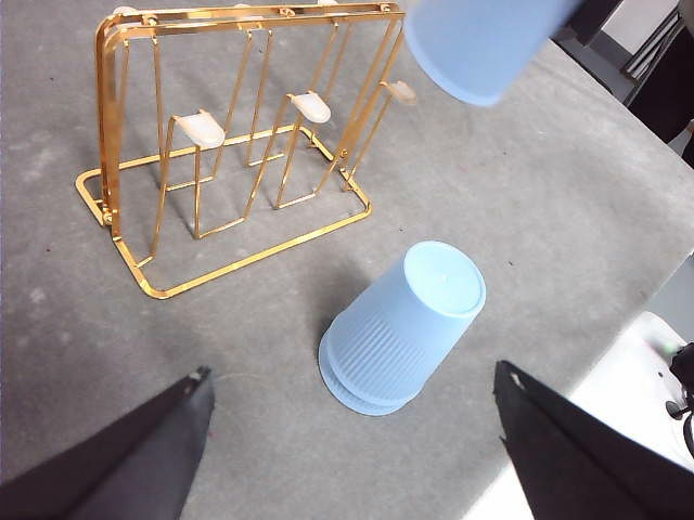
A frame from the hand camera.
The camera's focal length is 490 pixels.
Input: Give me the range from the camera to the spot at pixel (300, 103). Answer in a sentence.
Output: It's roughly 31.7 cm from the lens.
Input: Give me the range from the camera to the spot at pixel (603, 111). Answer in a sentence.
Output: It's roughly 82.8 cm from the lens.
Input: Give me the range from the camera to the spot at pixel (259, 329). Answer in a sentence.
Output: It's roughly 37.6 cm from the lens.
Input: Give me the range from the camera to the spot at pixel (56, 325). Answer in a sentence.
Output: It's roughly 32.5 cm from the lens.
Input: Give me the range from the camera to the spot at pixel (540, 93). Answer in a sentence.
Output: It's roughly 77.8 cm from the lens.
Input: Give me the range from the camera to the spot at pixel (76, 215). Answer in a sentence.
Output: It's roughly 37.4 cm from the lens.
